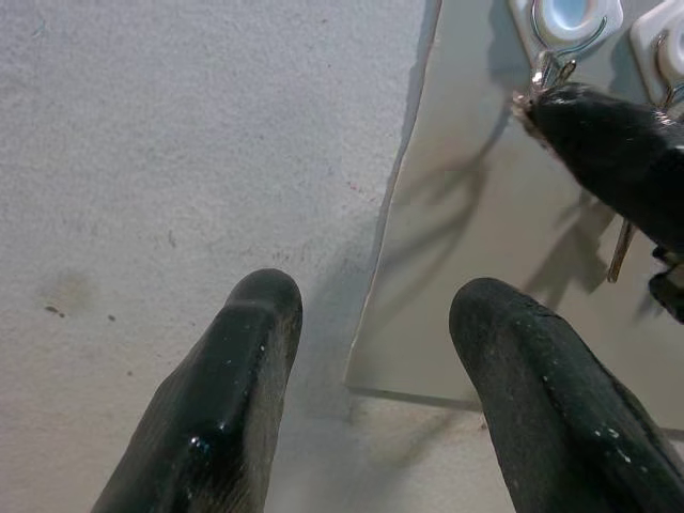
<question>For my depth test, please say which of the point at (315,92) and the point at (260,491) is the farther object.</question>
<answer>It would be the point at (315,92).</answer>
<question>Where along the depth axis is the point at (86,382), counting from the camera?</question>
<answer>That's 22.6 centimeters.</answer>
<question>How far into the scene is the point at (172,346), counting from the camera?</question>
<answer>Looks like 22.2 centimeters.</answer>
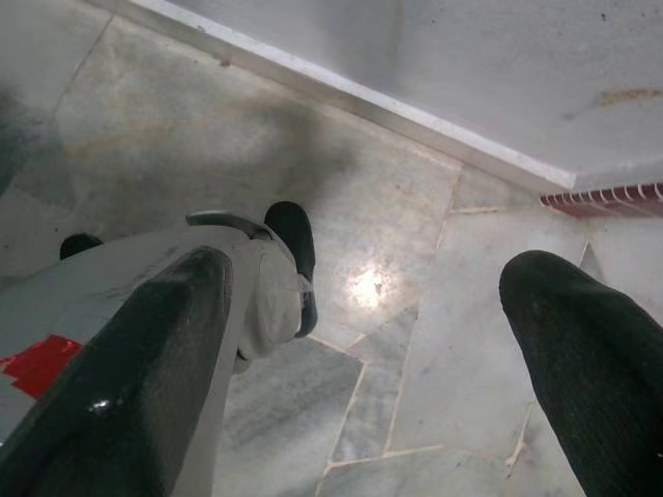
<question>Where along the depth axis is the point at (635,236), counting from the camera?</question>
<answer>That's 61.3 centimeters.</answer>
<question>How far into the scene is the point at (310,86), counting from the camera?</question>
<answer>Looks like 56.1 centimeters.</answer>
